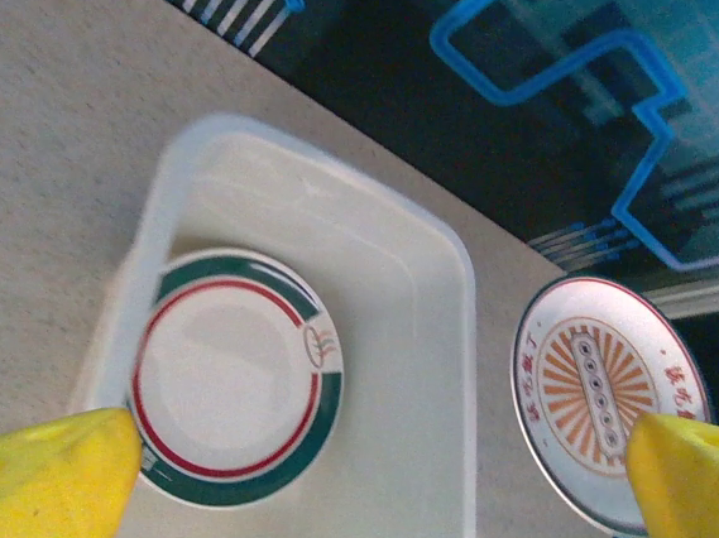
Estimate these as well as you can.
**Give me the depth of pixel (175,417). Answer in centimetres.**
33.7

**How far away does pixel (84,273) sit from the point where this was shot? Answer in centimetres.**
36.5

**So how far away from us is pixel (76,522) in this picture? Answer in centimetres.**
7.9

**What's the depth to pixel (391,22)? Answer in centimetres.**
46.1

